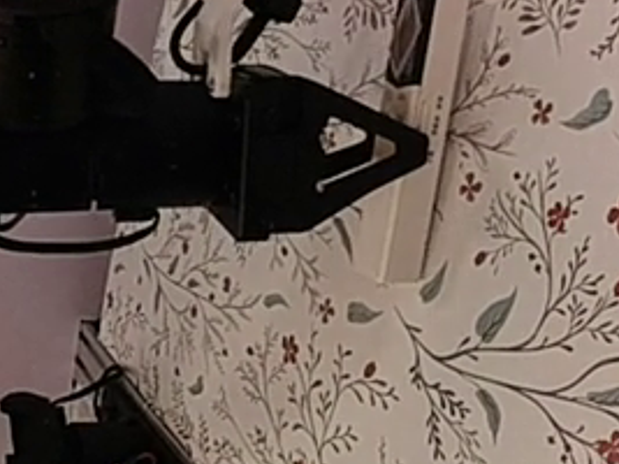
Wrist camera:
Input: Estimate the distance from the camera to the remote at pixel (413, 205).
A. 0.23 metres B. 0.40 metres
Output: B. 0.40 metres
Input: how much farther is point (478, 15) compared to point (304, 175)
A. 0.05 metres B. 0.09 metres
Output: A. 0.05 metres
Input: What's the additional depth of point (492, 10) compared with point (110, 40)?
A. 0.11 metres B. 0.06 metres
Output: A. 0.11 metres
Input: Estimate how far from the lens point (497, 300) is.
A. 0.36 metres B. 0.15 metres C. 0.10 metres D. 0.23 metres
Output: A. 0.36 metres
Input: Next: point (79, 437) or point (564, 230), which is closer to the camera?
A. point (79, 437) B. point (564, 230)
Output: B. point (564, 230)
